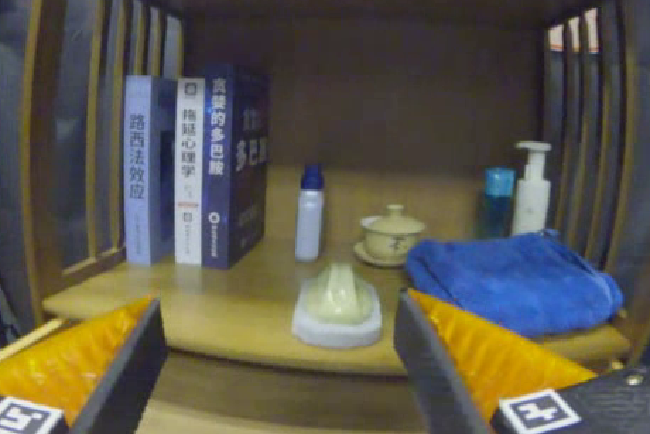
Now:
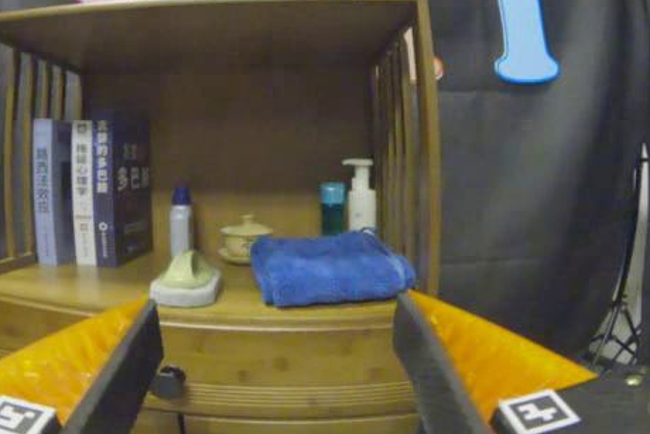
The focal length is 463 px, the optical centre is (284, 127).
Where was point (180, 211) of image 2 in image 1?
[310, 198]
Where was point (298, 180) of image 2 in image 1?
[454, 163]
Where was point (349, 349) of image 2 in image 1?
hidden
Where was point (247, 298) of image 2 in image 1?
hidden
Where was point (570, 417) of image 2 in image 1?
on the gripper
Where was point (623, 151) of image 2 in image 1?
out of view
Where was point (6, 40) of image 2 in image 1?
out of view
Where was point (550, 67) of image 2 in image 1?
out of view
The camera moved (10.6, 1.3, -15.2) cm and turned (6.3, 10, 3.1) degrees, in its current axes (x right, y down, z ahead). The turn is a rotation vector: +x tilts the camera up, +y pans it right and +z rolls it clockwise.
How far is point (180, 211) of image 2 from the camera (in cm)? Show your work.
In image 1: (310, 198)
Lens distortion: too large to triangulate
Depth: about 68.2 cm
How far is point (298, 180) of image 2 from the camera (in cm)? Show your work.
In image 1: (454, 163)
Lens distortion: too large to triangulate
Depth: about 78.2 cm
